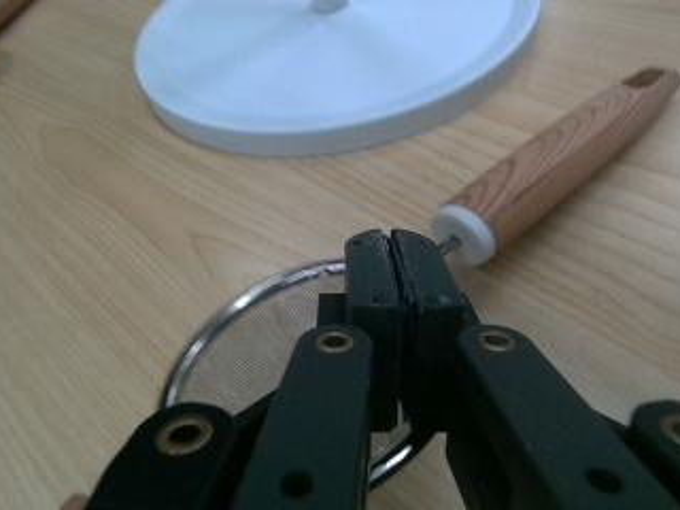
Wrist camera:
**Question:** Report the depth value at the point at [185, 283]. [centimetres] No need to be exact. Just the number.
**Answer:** 16

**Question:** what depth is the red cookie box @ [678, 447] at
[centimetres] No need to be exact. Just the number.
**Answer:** Not in this picture.

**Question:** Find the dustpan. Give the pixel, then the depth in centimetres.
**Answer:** No dustpan in view.

